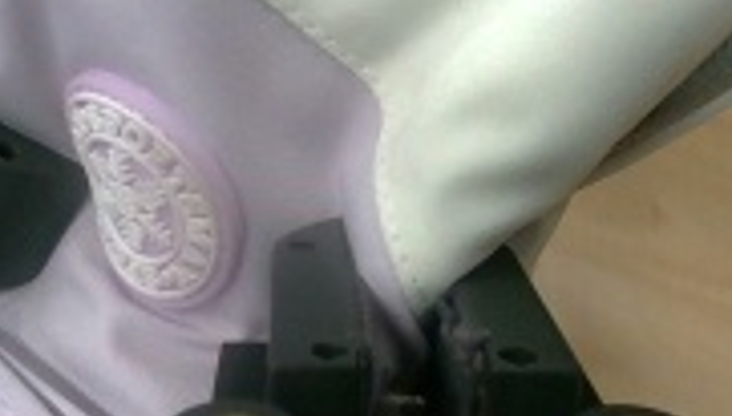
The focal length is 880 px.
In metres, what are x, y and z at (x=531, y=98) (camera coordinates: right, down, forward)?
(0.016, -0.011, 0.091)

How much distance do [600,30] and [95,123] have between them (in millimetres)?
53

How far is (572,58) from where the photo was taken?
90 millimetres

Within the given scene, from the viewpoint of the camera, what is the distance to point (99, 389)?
11.2 centimetres

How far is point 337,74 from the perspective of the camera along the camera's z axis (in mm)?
96

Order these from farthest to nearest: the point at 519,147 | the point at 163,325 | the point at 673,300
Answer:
the point at 673,300 > the point at 163,325 > the point at 519,147

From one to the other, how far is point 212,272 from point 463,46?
41mm

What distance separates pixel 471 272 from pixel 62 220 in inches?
1.90

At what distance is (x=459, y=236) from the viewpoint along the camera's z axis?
0.097m

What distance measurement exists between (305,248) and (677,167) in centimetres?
20.0

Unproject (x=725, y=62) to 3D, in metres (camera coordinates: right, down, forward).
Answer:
(0.038, -0.016, 0.099)

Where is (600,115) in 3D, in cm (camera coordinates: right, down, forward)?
(2.3, -0.9, 9.2)

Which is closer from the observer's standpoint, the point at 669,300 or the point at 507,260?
the point at 507,260

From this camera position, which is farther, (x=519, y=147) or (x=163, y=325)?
(x=163, y=325)

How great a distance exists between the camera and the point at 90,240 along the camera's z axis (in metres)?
0.108

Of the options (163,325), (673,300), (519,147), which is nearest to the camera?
(519,147)

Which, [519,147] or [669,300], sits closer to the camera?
[519,147]

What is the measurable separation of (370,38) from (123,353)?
5.2cm

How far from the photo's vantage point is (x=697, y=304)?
9.54 inches

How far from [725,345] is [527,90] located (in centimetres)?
17.0

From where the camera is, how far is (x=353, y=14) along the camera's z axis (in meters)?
0.094

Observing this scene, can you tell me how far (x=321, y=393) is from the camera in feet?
0.251

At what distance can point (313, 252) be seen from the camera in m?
0.097
